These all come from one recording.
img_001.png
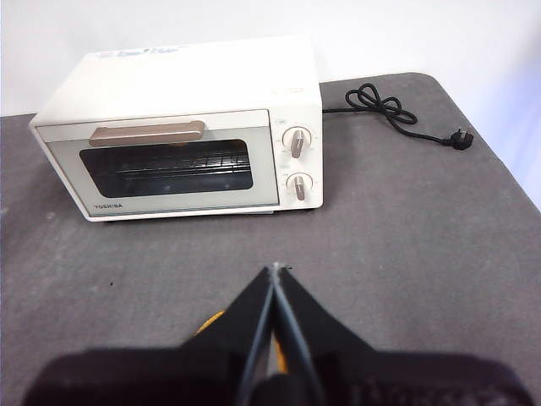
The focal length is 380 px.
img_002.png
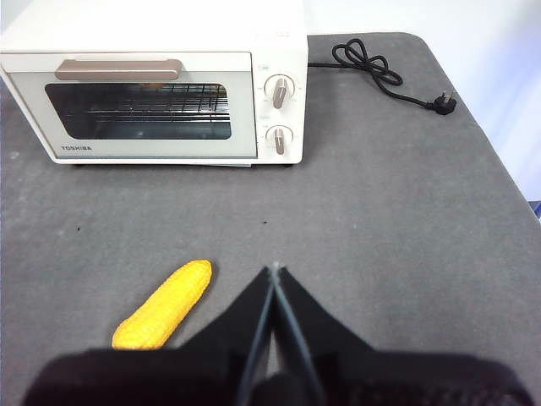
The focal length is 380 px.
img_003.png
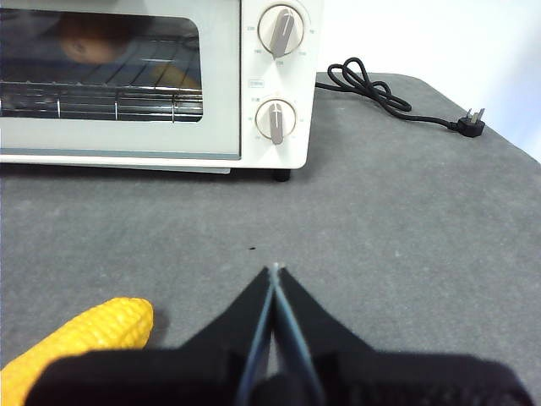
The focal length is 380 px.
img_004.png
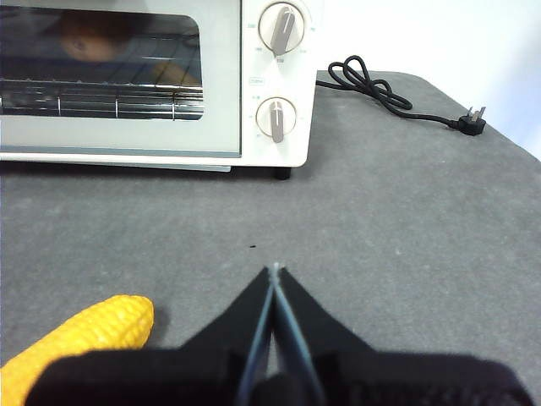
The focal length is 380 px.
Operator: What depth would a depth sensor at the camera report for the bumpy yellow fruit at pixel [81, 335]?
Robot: 7.5 inches
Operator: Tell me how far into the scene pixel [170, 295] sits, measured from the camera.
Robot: 10.5 inches
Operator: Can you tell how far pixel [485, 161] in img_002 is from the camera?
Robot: 23.7 inches
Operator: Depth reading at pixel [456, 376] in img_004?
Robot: 2.1 inches
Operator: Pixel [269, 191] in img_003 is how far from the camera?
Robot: 15.3 inches
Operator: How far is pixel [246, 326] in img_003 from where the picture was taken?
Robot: 3.5 inches
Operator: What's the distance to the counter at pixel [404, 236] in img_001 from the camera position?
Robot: 21.6 inches
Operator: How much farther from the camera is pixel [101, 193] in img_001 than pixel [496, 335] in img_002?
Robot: 5.3 inches
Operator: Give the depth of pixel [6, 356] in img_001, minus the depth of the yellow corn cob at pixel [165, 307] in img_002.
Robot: 2.7 inches
